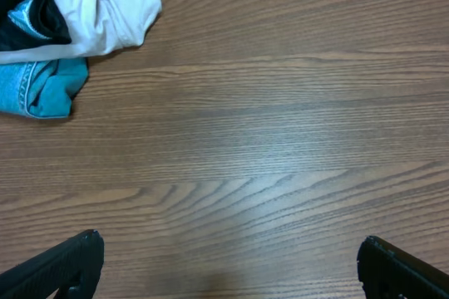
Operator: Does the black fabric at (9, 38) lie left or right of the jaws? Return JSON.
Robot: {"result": "left"}
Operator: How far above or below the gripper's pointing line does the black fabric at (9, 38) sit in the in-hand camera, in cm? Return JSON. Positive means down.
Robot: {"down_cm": -5.3}
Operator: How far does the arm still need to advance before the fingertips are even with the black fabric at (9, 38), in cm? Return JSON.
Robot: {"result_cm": 25.1}
